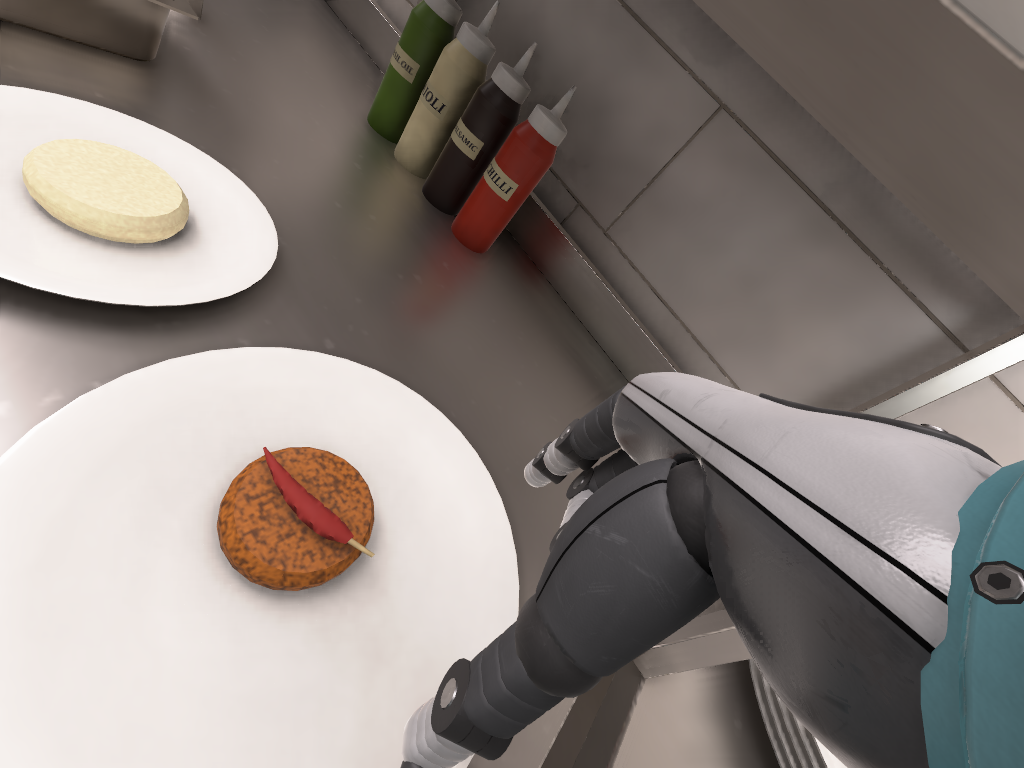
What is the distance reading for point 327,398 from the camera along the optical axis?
0.29 meters

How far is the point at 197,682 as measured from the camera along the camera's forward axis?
0.18m

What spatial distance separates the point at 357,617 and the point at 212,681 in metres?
0.07

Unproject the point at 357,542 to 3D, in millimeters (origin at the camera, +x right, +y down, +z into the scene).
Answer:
(-84, 86, 227)

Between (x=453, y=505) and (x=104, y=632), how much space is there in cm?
18.5

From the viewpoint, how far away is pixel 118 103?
352 millimetres

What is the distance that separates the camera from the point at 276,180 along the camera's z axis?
418mm

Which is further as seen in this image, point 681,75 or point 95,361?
point 681,75

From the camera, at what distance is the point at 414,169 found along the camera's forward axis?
1.981ft

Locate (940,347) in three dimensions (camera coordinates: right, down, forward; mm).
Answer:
(472, -40, 460)

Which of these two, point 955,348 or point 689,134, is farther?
point 689,134

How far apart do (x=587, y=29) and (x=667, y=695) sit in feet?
2.58

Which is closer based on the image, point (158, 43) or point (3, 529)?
point (3, 529)

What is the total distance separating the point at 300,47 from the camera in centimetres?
62.6

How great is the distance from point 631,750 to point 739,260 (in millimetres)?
534

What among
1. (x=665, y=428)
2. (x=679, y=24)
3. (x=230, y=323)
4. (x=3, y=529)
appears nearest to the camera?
(x=665, y=428)

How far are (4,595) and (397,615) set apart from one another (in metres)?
0.16

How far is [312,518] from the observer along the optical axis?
21.9 cm

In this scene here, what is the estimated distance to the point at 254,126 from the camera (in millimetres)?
447

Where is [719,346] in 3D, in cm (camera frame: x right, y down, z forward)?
(29.0, -5.2, 58.4)

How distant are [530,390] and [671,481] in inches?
15.51

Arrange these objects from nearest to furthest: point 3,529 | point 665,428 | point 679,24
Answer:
1. point 665,428
2. point 3,529
3. point 679,24

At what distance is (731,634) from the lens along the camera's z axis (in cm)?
28.8
